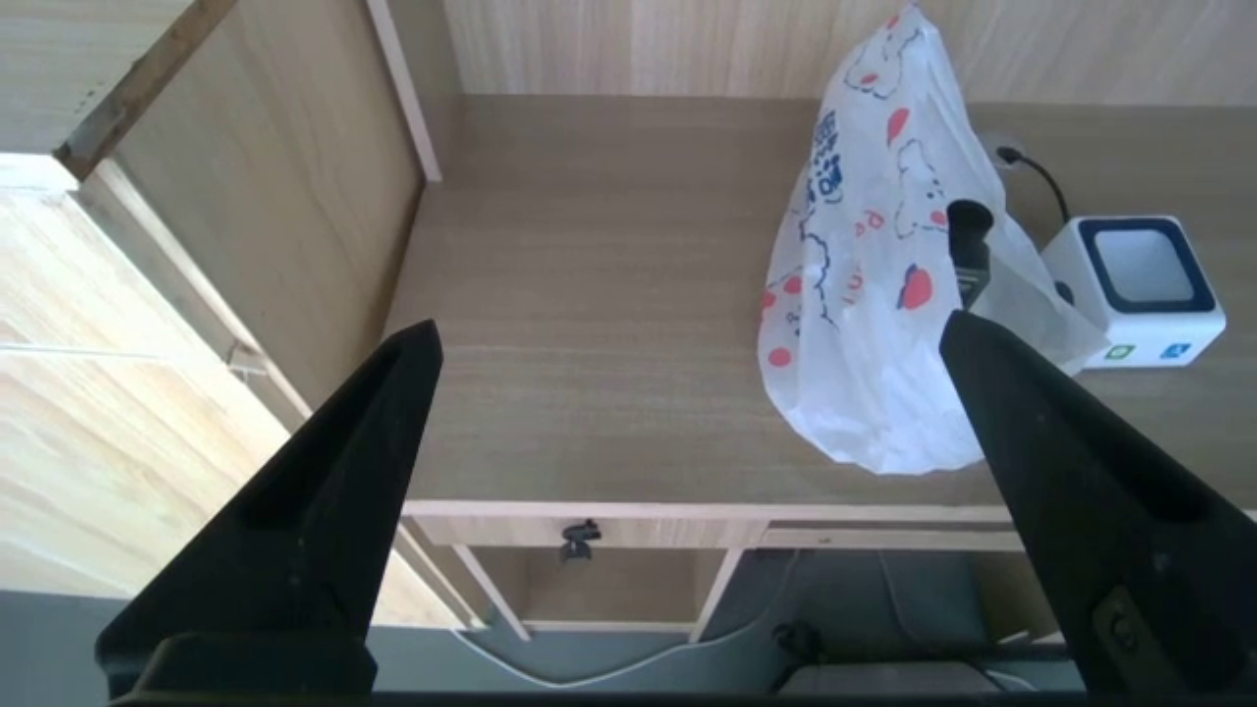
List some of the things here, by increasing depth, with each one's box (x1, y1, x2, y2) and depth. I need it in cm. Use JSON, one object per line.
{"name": "white plastic bag", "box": [758, 6, 1106, 473], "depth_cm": 44.1}
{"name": "wooden cabinet", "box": [369, 0, 1257, 638], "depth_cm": 47.9}
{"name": "white electronic device", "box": [1041, 216, 1226, 367], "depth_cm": 50.2}

